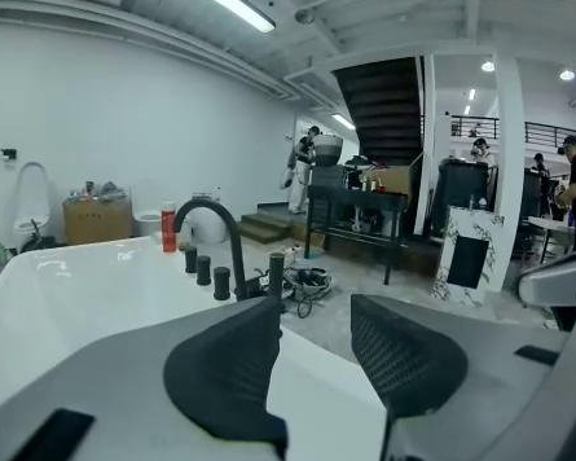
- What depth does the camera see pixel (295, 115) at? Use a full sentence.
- Pixel (295, 115) sits 562.6cm from the camera.
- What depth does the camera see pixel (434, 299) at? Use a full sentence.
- Pixel (434, 299) sits 203.0cm from the camera.
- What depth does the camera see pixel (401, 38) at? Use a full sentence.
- Pixel (401, 38) sits 211.5cm from the camera.
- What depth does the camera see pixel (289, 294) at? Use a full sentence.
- Pixel (289, 294) sits 198.3cm from the camera.
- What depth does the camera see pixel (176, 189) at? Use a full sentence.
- Pixel (176, 189) sits 361.9cm from the camera.
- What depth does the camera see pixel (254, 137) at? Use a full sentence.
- Pixel (254, 137) sits 468.9cm from the camera.
